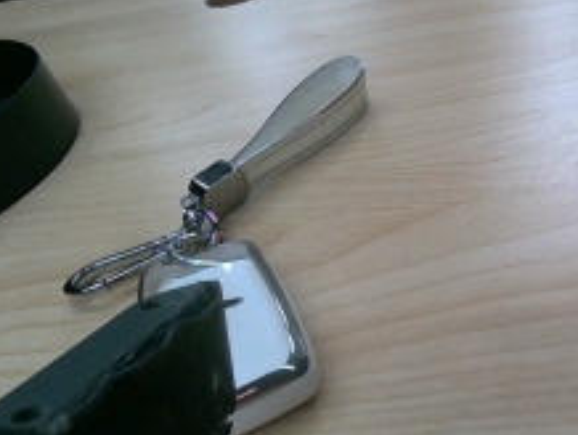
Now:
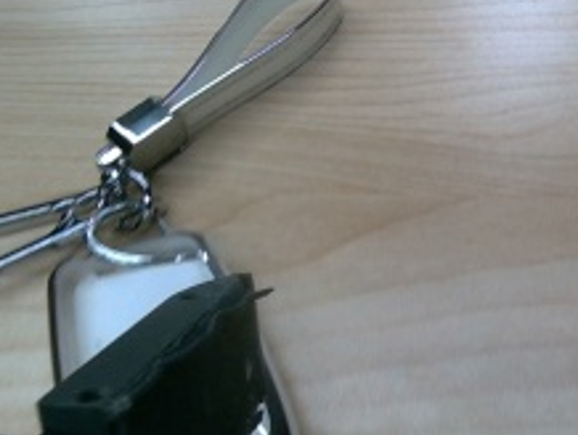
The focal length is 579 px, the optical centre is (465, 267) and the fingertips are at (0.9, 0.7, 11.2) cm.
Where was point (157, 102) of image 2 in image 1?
[225, 163]
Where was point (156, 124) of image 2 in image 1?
[223, 177]
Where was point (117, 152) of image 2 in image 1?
[195, 199]
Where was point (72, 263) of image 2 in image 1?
[158, 268]
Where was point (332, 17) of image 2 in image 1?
[358, 102]
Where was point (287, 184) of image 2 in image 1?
[322, 213]
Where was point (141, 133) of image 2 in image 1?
[213, 183]
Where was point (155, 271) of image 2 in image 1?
[215, 267]
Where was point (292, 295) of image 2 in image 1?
[320, 283]
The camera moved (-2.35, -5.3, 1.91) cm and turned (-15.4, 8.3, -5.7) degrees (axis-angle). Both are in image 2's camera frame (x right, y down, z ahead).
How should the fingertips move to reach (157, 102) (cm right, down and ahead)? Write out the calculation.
Match in image 1: (225, 163)
Lens distortion: small
Without the rotation = (225, 163) rotated by (15.4, -8.3, 5.7) degrees = (110, -60)
Parallax in y = -60 - 102 = -162 px
Pixels from centre = -60 - 267 = -327 px
Depth = (focal length * move down - pixels from centre * move ahead) / parallax = (579 * (-5.3) - (-327) * 1.91) / (-162) = (-3068.7 - (-624.57)) / (-162) = -2444.13 / (-162) = 15.1 cm
Right of the camera = (x - centre x) * depth / focal length = (157 - 465) * 15.1 / 579 = -8.0 cm
Down from the camera = (y - centre y) * depth / focal length = (102 - 267) * 15.1 / 579 = -4.3 cm
Offset = (right, down, depth) - fingertips = (-8.0, -4.3, 15.1) - (0.9, 0.7, 11.2) = (-8.9, -5.0, 3.9) cm
Between the fingers? no
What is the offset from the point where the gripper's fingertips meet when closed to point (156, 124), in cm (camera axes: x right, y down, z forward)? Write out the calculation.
Match in image 1: (223, 177)
Lens distortion: small
Without the rotation = (223, 177) rotated by (15.4, -8.3, 5.7) degrees = (109, -42)
Parallax in y = -42 - 124 = -166 px
Pixels from centre = -42 - 267 = -309 px
Depth = (focal length * move down - pixels from centre * move ahead) / parallax = (579 * (-5.3) - (-309) * 1.91) / (-166) = (-3068.7 - (-590.19)) / (-166) = -2478.51 / (-166) = 14.9 cm
Right of the camera = (x - centre x) * depth / focal length = (156 - 465) * 14.9 / 579 = -8.0 cm
Down from the camera = (y - centre y) * depth / focal length = (124 - 267) * 14.9 / 579 = -3.7 cm
Offset = (right, down, depth) - fingertips = (-8.0, -3.7, 14.9) - (0.9, 0.7, 11.2) = (-8.9, -4.4, 3.7) cm
Between the fingers? no
